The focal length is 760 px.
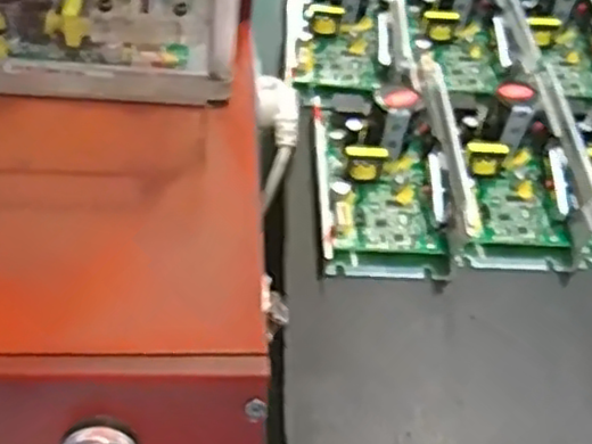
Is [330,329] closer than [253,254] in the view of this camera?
No

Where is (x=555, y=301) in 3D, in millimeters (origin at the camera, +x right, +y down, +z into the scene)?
(145, 44, 425)

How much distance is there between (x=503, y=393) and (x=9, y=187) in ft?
0.852

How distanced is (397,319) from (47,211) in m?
0.192

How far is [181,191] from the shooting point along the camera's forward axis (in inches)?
13.42

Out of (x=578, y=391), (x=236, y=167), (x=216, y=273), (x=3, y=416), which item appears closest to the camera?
(x=3, y=416)

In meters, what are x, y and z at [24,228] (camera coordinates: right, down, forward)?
(-0.114, 0.003, 0.317)

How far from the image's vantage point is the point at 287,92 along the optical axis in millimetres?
477

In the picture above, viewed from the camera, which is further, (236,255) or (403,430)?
(403,430)

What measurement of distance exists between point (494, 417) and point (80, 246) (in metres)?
0.219

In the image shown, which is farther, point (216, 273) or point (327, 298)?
point (327, 298)

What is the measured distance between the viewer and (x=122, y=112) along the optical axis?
366mm

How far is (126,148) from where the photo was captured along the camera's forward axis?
353 millimetres

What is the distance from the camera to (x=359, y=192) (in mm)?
444

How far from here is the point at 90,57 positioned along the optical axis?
0.355 metres

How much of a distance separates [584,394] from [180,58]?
0.265 meters

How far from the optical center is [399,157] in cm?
46.0

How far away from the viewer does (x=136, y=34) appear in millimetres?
347

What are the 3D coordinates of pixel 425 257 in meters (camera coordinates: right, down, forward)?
(0.073, 0.020, 0.431)

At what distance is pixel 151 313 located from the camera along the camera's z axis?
0.302 m

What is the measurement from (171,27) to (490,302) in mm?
226

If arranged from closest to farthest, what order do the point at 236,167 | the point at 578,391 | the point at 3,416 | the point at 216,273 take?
the point at 3,416 → the point at 216,273 → the point at 236,167 → the point at 578,391

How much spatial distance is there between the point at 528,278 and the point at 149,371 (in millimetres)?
242
